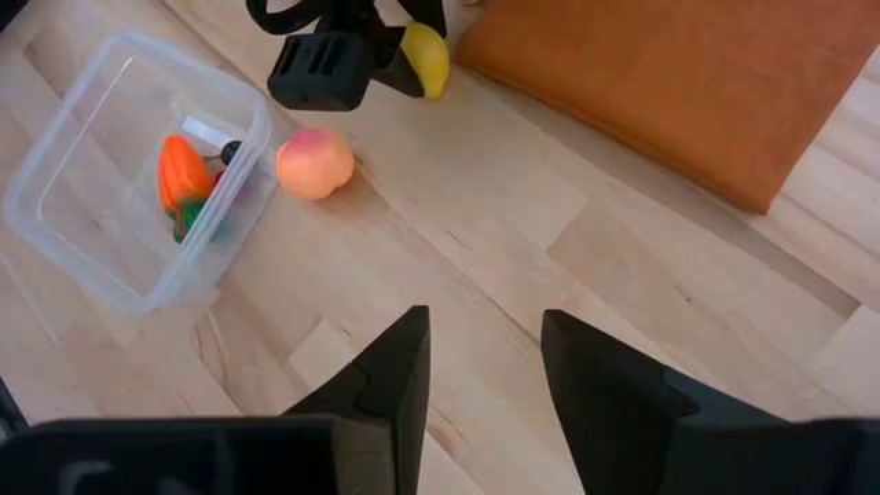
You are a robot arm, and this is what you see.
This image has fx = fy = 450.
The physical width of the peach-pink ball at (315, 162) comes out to 5.2 cm.
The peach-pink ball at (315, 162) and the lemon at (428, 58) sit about 10.6 cm from each other.
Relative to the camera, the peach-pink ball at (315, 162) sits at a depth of 30.1 cm.
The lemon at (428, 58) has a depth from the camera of 30.9 cm.
